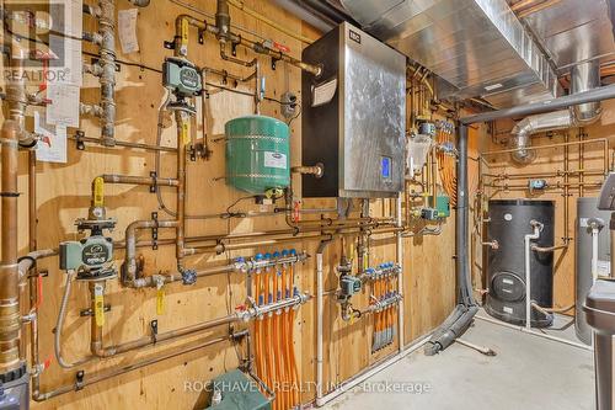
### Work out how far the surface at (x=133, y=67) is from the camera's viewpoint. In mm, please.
1228 mm.

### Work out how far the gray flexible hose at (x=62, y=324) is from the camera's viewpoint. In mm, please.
1056 mm.

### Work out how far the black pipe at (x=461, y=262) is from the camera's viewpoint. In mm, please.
2672 mm.

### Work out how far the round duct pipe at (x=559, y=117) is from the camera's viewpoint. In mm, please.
2611 mm.

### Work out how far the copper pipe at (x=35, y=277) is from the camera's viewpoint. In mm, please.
1062 mm.

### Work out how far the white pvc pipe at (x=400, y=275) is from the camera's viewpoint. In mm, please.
2141 mm.

